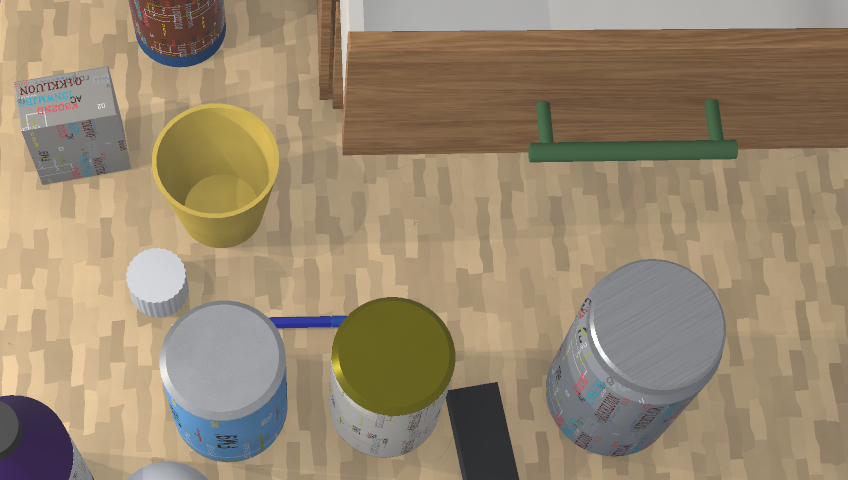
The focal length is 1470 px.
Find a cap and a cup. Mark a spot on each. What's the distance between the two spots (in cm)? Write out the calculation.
Cap: pixel (157, 282), depth ~ 96.2 cm
Cup: pixel (216, 172), depth ~ 101.9 cm
Gap in the image plane ~ 8.1 cm
Depth gap = 101.9 - 96.2 = 5.7 cm
Straight-line distance = sqrt(gap in the image plane**2 + depth gap**2) = sqrt(8.1**2 + 5.7**2) = 9.9 cm
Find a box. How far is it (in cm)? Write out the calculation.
Location: (72, 125)
Edges: (23, 134), (120, 116)
Span in pixels = sqrt((120 - 23)**2 + (134 - 116)**2) = 99 px
Physical span ~ 6.2 cm
Distance = focal length * physical span / span in pixels = 1470 * 6.2 / 99 = 92.1 cm
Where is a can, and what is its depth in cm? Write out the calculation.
Location: (225, 380)
Edges: (163, 381), (286, 381)
Span in pixels = 286 - 163 = 123 px
Physical span ~ 7.1 cm
Distance = focal length * physical span / span in pixels = 1470 * 7.1 / 123 = 84.9 cm
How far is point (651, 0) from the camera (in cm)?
93.7
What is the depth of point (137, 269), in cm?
96.5
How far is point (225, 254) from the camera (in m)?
1.004
